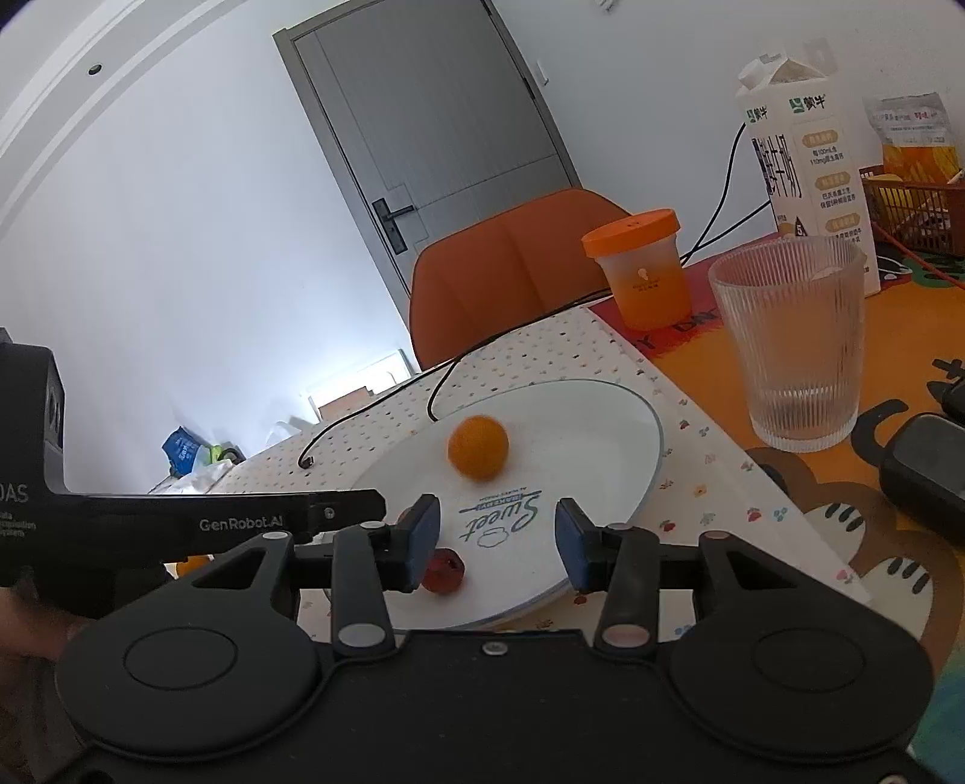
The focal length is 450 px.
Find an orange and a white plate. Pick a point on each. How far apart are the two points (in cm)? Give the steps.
Orange: at (477, 442), depth ~ 29.3 cm
White plate: at (588, 442), depth ~ 27.8 cm
Offset across the image ~ 7.0 cm
Depth offset = 29.3 - 27.8 = 1.5 cm
Total distance = sqrt(offset across the image**2 + depth offset**2) = sqrt(7.0**2 + 1.5**2) = 7.2 cm
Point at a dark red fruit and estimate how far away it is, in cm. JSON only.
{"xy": [447, 570], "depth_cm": 21.7}
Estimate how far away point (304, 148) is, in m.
1.511
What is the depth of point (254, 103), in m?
1.394
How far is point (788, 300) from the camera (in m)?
0.165
